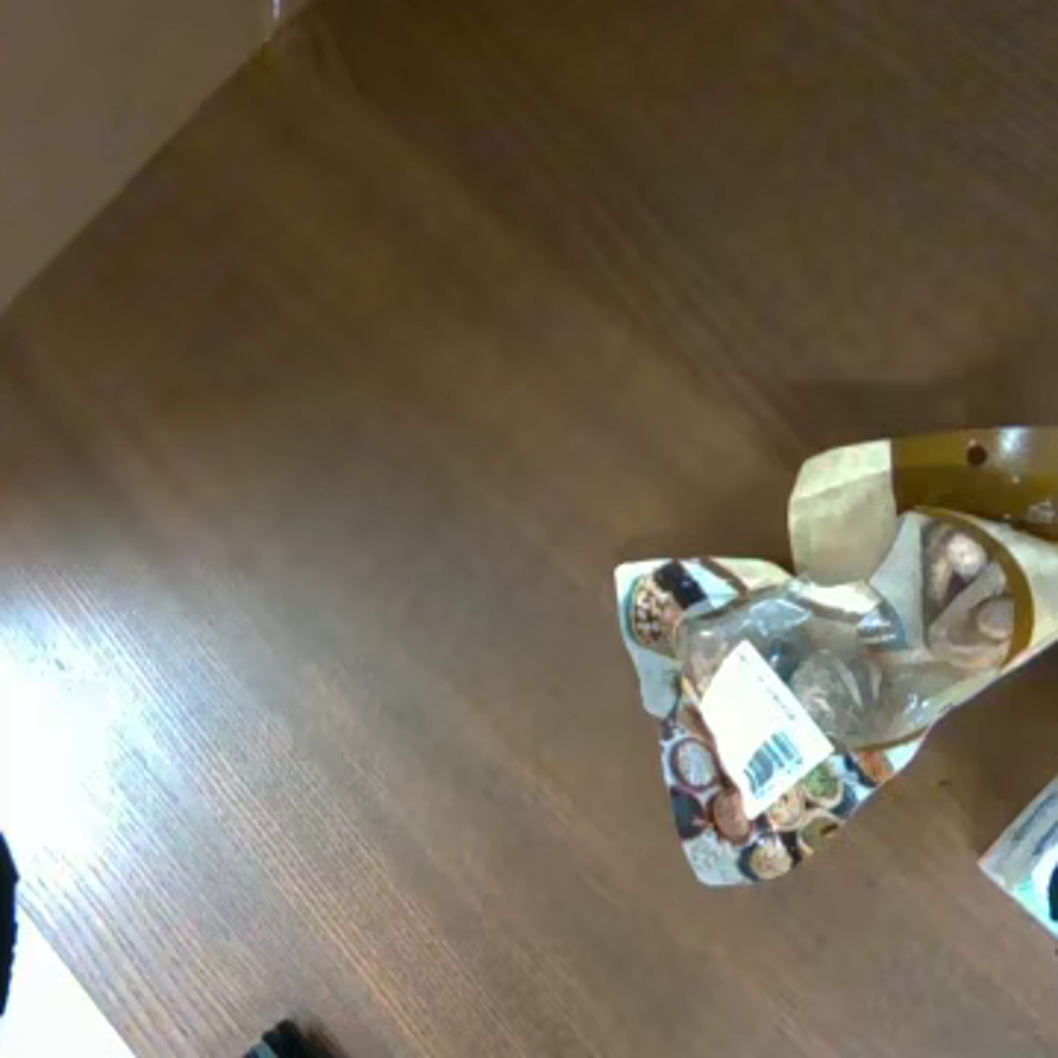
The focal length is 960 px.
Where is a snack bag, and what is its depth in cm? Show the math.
Position in the image: (977, 530)
Endpoints: (828, 454), (964, 698)
Apparent size = sqrt((964 - 828)^2 + (698 - 454)^2) = 279 px
True size ≈ 10.5 cm
Depth = focal length * true size / apparent size = 960 * 10.5 / 279 = 36.1 cm
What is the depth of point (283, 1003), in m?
0.40
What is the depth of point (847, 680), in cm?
33.5
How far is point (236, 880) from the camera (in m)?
0.41
